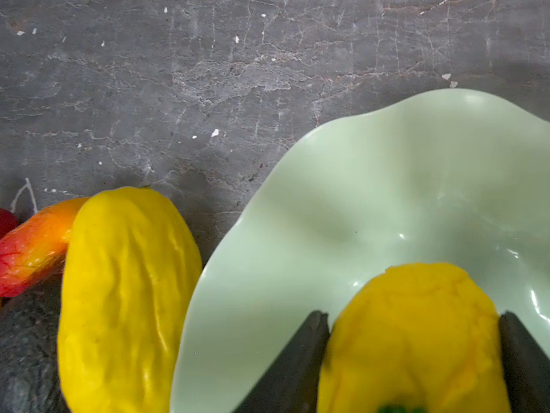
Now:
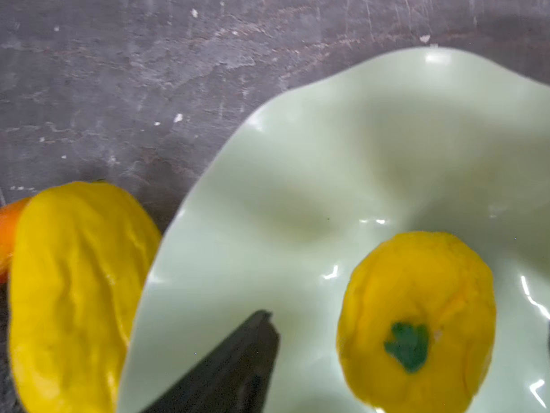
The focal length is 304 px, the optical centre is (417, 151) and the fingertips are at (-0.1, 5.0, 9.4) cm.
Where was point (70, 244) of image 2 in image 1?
[121, 244]
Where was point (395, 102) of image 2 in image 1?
[432, 134]
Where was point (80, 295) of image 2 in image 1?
[127, 292]
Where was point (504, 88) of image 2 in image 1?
[524, 127]
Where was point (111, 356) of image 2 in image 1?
[149, 352]
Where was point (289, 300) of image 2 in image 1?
[320, 304]
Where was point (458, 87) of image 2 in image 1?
[487, 124]
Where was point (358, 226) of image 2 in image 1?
[382, 240]
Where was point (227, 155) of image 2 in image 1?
[281, 171]
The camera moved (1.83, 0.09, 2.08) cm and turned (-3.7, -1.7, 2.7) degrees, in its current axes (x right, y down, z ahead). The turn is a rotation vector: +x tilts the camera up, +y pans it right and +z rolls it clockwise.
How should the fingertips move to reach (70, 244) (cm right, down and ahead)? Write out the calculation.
Same point in image 1: (121, 244)
Lens distortion: small
Without the rotation = (121, 244) rotated by (3.7, 1.7, -2.7) degrees = (147, 234)
Disparity in x = 147 - 70 = 77 px
Pixels from centre = 147 - 417 = -270 px
Depth = (focal length · move right - pixels from centre · move ahead) / disparity = (304 · 1.83 - (-270) · 2.08) / 77 = (556.32 - (-561.6)) / 77 = 1117.92 / 77 = 14.5 cm
Right of the camera ≈ -16.7 cm
Down from the camera ≈ 4.2 cm
Offset = (right, down, depth) - fingertips = (-16.7, 4.2, 14.5) - (-0.1, 5.0, 9.4) = (-16.6, -0.8, 5.1) cm
Between the fingers? no
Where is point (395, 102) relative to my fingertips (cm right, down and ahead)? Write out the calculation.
Same point in image 1: (432, 134)
Lens distortion: small
Without the rotation = (432, 134) rotated by (3.7, 1.7, -2.7) degrees = (440, 113)
Disparity in x = 440 - 395 = 45 px
Pixels from centre = 440 - 417 = 23 px
Depth = (focal length · move right - pixels from centre · move ahead) / disparity = (304 · 1.83 - 23 · 2.08) / 45 = (556.32 - 47.84) / 45 = 508.48 / 45 = 11.3 cm
Right of the camera = (x - centre x) · depth / focal length = (395 - 417) · 11.3 / 304 = -0.8 cm
Down from the camera = (y - centre y) · depth / focal length = (102 - 151) · 11.3 / 304 = -1.8 cm
Offset = (right, down, depth) - fingertips = (-0.8, -1.8, 11.3) - (-0.1, 5.0, 9.4) = (-0.7, -6.8, 1.9) cm
Between the fingers? no
